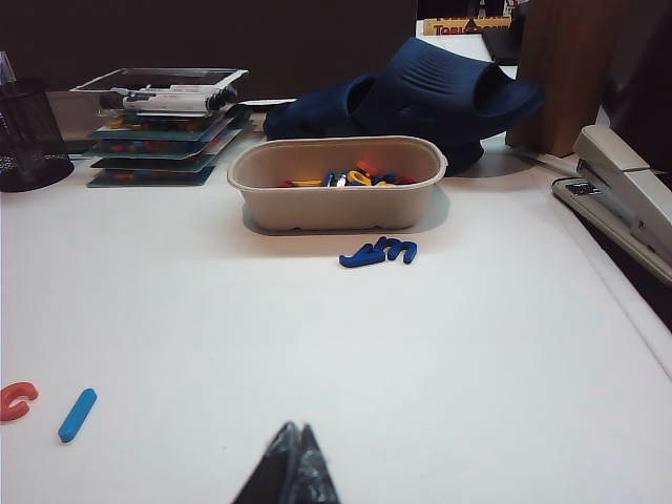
The depth of the spot at pixel column 330, row 184 is 0.45m.
The depth of the spot at pixel column 446, row 105 is 0.46m.
The scene depth at the spot at pixel column 649, row 488 is 0.22m.
Going straight from the spot at pixel column 98, row 272 to the spot at pixel column 495, row 140 covers 0.45m.
The spot at pixel column 495, row 140 sits 0.58m from the camera.
Comparing the spot at pixel column 21, row 28 and the spot at pixel column 461, row 107, the smaller distance from the camera belongs to the spot at pixel column 461, row 107.
Looking through the camera, the spot at pixel column 98, row 272 is about 0.39m away.
